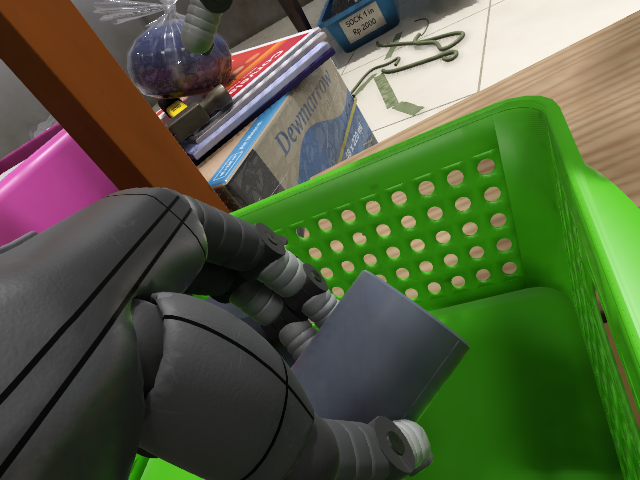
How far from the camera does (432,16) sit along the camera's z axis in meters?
1.259

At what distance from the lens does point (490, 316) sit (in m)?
0.251

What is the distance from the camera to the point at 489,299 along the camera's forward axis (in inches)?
10.14

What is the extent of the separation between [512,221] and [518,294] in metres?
0.043

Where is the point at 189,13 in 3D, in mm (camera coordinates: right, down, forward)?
(-54, -94, 200)

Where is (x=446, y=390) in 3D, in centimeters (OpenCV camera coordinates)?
(6.1, 7.3, 23.3)

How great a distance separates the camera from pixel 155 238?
92mm

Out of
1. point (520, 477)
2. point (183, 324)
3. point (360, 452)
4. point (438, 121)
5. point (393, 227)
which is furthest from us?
point (438, 121)

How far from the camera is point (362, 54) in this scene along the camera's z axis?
1344mm

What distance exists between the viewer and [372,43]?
1371 millimetres

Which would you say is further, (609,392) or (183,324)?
(609,392)

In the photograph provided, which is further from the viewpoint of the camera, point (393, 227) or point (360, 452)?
point (393, 227)

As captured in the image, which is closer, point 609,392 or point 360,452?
point 360,452

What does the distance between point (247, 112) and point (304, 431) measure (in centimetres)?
53.4

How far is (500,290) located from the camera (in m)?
0.254

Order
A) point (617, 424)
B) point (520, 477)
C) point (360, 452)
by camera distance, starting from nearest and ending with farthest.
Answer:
point (360, 452) → point (617, 424) → point (520, 477)

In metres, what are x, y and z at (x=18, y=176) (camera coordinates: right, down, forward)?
(-0.256, -0.054, 0.411)

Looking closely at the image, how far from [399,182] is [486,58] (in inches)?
30.81

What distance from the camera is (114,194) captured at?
0.107 metres

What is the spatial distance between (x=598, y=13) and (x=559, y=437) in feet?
2.754

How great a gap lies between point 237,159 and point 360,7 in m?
1.004

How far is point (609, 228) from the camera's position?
12.8 centimetres

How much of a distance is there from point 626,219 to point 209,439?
0.384 feet
